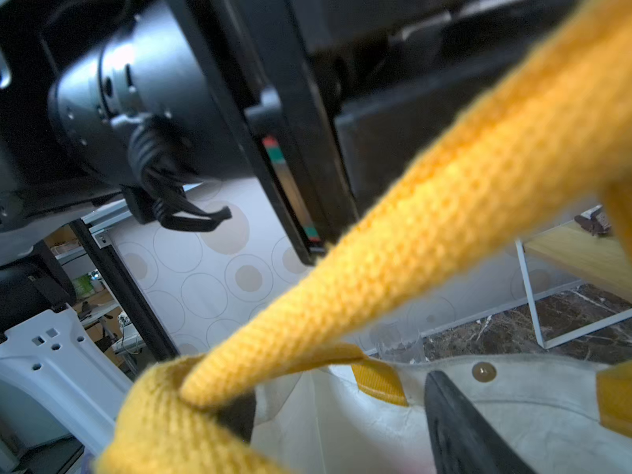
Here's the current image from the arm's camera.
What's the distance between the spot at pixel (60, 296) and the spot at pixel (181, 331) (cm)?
36.1 cm
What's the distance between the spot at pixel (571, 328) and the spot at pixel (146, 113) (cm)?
55.9 cm
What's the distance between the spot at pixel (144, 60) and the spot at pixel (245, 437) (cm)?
10.6 cm
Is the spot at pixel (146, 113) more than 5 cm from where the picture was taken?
yes
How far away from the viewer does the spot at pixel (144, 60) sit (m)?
0.070 m
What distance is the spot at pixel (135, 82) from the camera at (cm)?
7.4 cm
